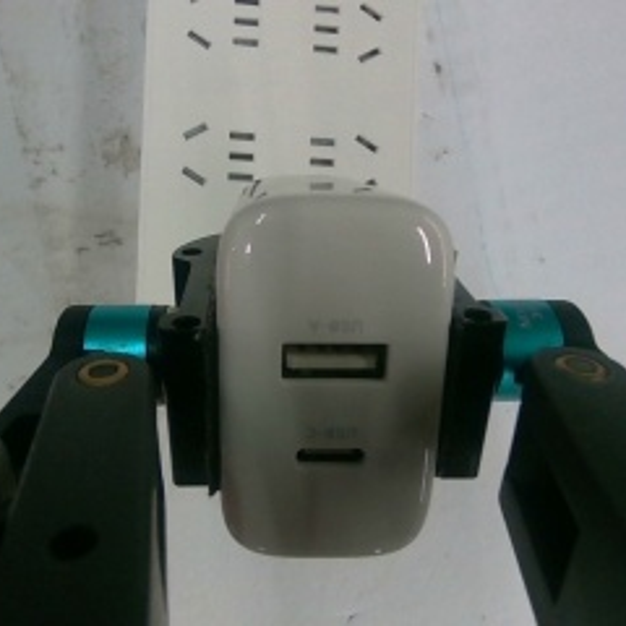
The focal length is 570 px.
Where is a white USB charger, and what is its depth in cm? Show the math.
Pixel: (335, 379)
Edge pixels: (309, 554), (343, 191)
Apparent size = √((343 − 309)² + (554 − 191)²) = 365 px
True size ≈ 6.0 cm
Depth = focal length × true size / apparent size = 570 × 6.0 / 365 = 9.4 cm
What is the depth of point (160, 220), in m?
0.170
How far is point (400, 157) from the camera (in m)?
0.177
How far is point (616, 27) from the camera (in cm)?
21.8
